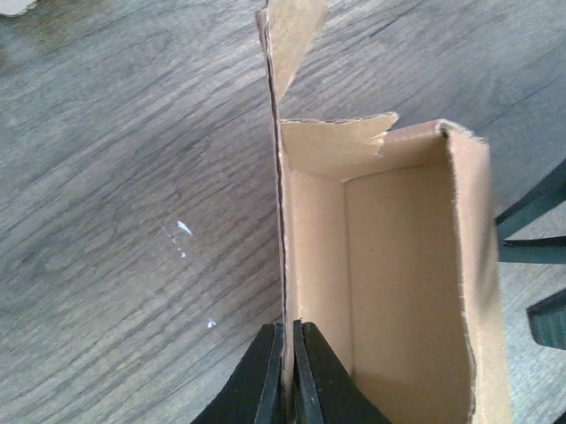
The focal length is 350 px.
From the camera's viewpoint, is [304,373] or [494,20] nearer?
[304,373]

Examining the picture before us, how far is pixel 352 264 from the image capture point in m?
0.201

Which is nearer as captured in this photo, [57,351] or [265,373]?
[265,373]

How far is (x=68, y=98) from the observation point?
225 millimetres

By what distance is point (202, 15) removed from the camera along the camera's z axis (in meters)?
0.241

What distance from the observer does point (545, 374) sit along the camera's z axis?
0.244 m

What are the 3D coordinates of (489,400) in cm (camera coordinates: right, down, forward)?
(7.8, 7.1, 12.9)

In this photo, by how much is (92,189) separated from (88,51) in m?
0.092

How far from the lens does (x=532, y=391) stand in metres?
0.241

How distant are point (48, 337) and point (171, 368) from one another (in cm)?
7.6

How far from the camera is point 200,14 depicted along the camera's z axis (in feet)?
0.789

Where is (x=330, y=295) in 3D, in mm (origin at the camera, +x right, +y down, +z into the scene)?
(27, 47, 196)

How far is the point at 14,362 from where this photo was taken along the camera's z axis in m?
0.206

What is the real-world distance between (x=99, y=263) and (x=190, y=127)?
0.339ft

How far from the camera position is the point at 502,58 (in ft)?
0.868

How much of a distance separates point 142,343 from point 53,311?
5.7cm

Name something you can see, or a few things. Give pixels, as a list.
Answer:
- paper box (399, 266)

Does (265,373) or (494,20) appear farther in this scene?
(494,20)
